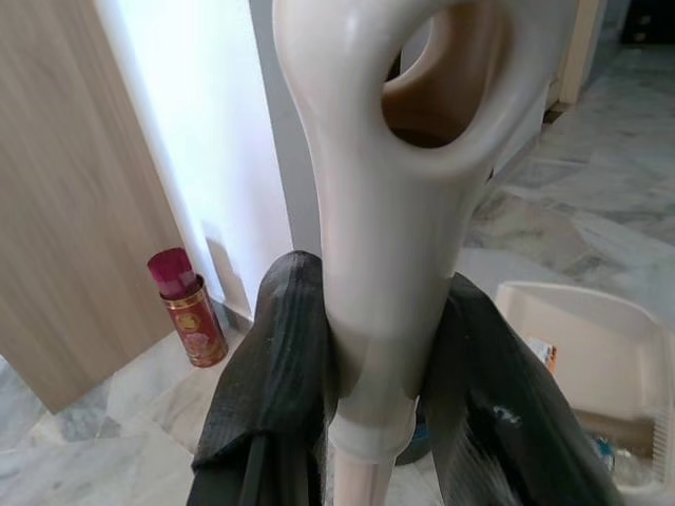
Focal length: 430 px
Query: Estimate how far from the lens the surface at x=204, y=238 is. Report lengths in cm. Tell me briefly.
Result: The surface at x=204, y=238 is at a depth of 106.4 cm.
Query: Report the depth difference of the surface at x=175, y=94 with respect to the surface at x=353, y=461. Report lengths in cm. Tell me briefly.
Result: Depth-wise, the surface at x=175, y=94 exceeds the surface at x=353, y=461 by 71.1 cm.
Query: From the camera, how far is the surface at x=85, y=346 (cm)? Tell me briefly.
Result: The z-distance from the camera to the surface at x=85, y=346 is 104.4 cm.
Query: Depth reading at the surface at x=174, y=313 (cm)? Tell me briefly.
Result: From the viewpoint of this photo, the surface at x=174, y=313 is 101.1 cm away.
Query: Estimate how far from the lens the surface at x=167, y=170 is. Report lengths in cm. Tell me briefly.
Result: From where the picture was taken, the surface at x=167, y=170 is about 100.0 cm away.
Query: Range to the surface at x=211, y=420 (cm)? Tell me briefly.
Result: From the lens, the surface at x=211, y=420 is about 6.2 cm away.
